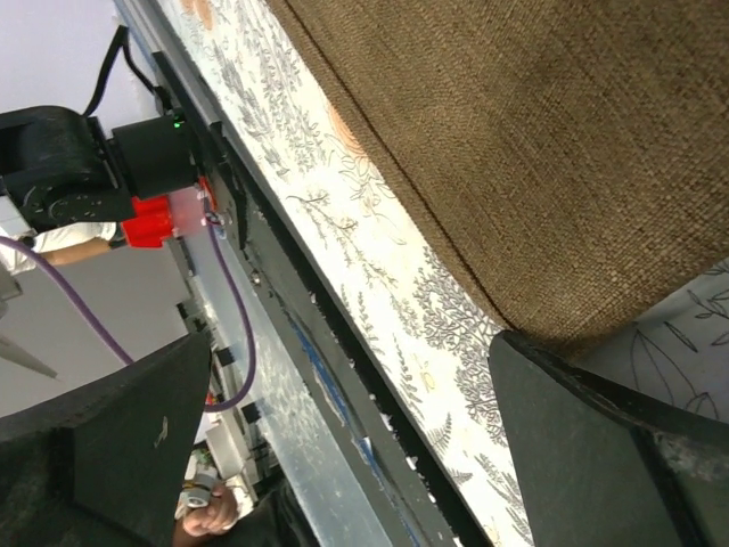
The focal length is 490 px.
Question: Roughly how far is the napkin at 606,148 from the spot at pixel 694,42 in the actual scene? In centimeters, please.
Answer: around 2.2 cm

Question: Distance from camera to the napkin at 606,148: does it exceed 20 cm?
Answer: no

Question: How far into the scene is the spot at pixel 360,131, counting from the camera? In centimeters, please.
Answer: around 17.4 cm

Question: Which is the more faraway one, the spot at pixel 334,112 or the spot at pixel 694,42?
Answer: the spot at pixel 334,112

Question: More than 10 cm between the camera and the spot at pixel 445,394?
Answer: yes

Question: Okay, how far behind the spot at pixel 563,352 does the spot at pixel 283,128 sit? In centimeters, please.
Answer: around 12.6 cm

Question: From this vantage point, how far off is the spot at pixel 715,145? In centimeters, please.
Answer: around 7.9 cm

